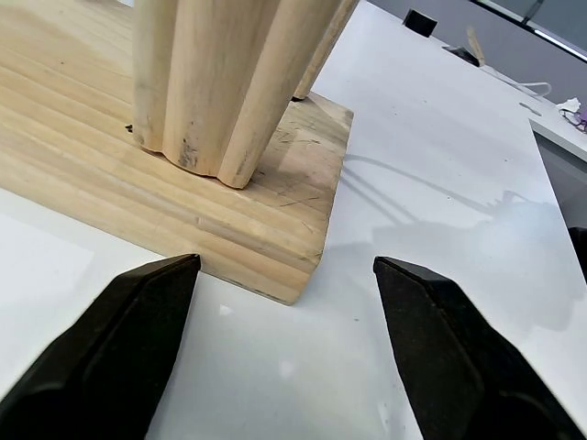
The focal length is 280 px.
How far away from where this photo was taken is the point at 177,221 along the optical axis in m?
0.094

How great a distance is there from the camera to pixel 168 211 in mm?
92

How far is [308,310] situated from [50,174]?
9.9 cm

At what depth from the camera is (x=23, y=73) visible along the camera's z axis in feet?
0.322

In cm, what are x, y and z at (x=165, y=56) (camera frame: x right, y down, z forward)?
(-3.5, -5.1, 7.7)

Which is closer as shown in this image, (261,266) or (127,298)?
(127,298)

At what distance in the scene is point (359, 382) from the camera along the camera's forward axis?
0.093m

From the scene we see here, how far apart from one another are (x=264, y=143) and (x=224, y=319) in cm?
6.0

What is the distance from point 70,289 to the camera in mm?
84

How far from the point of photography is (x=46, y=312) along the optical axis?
0.255 feet

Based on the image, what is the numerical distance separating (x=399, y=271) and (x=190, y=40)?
84 mm

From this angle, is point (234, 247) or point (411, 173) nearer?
point (234, 247)

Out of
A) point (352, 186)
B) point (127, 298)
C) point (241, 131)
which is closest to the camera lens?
point (127, 298)

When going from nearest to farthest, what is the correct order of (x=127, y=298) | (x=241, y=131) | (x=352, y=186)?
(x=127, y=298) < (x=241, y=131) < (x=352, y=186)

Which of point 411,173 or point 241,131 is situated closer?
point 241,131

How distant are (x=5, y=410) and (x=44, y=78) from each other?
112 mm

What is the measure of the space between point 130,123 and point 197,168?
2.8cm

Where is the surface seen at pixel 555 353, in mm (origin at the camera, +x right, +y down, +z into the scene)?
(129, 55, 136)

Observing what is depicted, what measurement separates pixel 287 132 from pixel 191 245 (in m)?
0.073

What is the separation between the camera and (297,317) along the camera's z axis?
3.99 inches

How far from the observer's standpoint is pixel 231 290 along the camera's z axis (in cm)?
10.1

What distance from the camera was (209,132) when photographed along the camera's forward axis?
87 millimetres

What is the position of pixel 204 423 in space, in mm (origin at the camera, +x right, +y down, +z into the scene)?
(-23, 48, 73)
